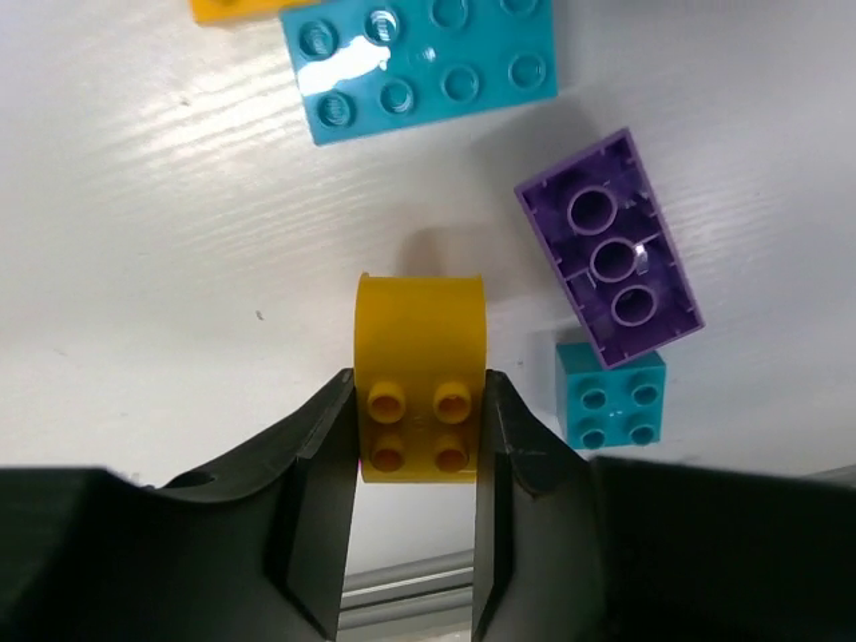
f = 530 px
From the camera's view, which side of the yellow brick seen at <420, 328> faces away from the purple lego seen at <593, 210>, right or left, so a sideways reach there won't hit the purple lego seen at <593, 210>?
left

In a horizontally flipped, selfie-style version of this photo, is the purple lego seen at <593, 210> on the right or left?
left

